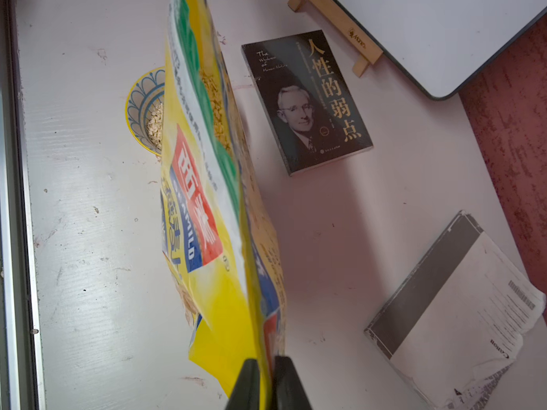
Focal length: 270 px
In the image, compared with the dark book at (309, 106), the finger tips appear lower.
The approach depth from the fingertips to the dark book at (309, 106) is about 15 in.
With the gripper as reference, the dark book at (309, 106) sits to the right.
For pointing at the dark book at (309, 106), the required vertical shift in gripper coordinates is up.
